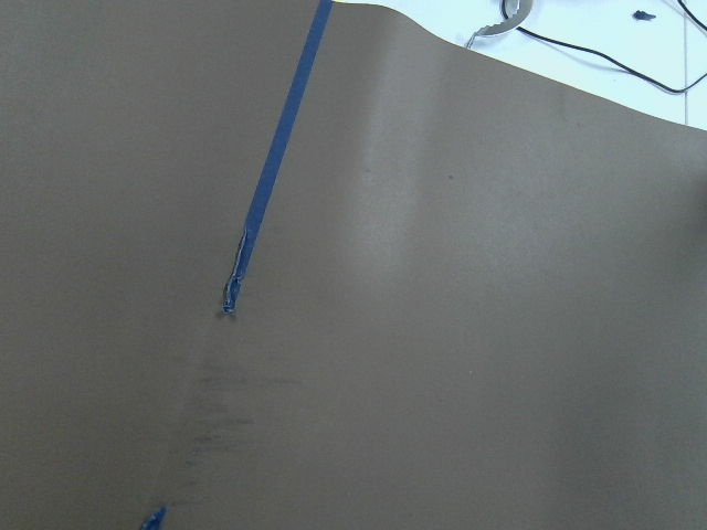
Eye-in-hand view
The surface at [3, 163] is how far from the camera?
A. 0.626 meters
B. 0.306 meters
B. 0.306 meters
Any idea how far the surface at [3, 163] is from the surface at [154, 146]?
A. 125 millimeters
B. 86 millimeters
B. 86 millimeters
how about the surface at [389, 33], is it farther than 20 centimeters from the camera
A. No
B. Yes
B. Yes
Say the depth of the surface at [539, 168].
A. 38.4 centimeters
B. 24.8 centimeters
A. 38.4 centimeters
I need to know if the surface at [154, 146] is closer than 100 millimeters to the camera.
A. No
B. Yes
A. No
